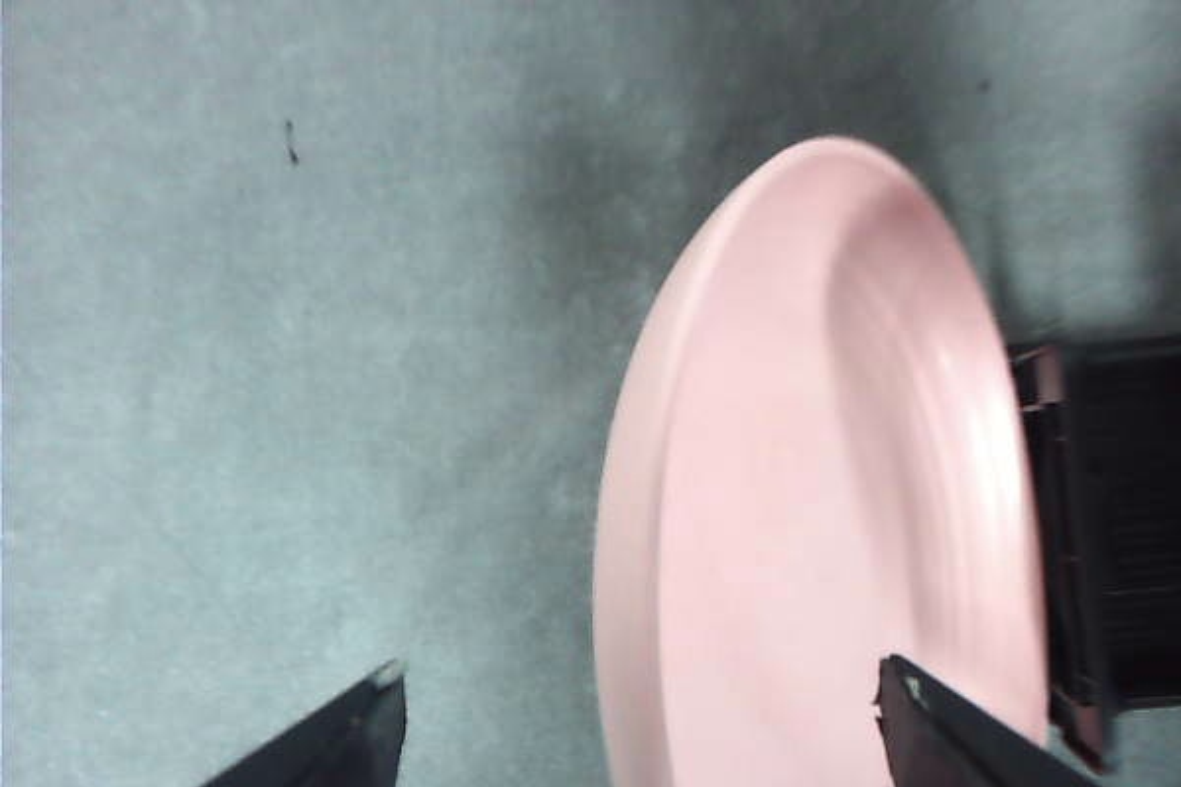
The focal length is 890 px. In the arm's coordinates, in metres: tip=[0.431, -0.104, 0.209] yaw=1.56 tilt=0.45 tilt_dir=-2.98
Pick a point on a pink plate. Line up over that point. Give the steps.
Pink plate: at (815, 502)
Where the gripper would land: (660, 672)
Error right in the image ≈ 0.035 m
Error up in the image ≈ 0.031 m
Image right, in the arm's axes = (cos(yaw), sin(yaw)) = (cos(1.56), sin(1.56)) = (0.011, 1.000)
Image up, in the arm's axes = (-sin(yaw), cos(yaw)) = (-1.000, 0.011)
Move = error right × image right + error up × image up = 0.035 × (0.011, 1.000) + 0.031 × (-1.000, 0.011) = (-0.031, 0.035) m
Goal = tip + move = (0.431, -0.104) + (-0.031, 0.035) = (0.400, -0.069) m
Length of the move = √((-0.031)² + 0.035²) = 0.047 m
Lined up before moving (within 0.02 m)? 0.047 ≥ 0.02, so no
